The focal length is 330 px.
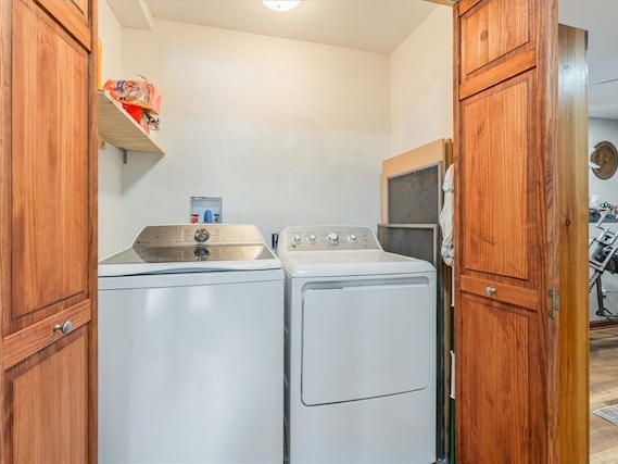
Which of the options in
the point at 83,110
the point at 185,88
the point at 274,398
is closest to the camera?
the point at 83,110

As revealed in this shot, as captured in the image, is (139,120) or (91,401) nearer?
(91,401)

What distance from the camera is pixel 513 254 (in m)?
1.09

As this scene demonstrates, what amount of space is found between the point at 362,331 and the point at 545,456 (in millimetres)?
753

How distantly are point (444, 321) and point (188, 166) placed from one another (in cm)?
182

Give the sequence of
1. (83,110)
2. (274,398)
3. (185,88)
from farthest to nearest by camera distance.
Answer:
(185,88) → (274,398) → (83,110)

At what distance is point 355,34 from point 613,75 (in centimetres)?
242

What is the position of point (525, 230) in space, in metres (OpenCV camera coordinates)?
(0.69, 0.00, 1.04)

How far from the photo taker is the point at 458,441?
135cm

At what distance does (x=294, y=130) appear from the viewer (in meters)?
2.42

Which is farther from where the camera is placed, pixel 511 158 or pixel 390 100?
pixel 390 100

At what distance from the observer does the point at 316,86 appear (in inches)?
96.6

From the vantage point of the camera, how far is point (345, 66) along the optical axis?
2.51m

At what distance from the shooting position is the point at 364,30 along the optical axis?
2276mm

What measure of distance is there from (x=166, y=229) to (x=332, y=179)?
3.91ft

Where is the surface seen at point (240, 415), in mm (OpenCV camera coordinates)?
(-276, 747, 1377)

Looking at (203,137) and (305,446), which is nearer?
(305,446)

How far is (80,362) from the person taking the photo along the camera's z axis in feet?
3.24

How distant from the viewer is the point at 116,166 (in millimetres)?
2086

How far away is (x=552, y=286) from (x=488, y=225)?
0.30 m

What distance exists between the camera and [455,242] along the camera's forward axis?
1.35 m

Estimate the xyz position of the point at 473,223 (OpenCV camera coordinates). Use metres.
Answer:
(0.64, -0.03, 1.27)

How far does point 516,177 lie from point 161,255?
1.50 metres
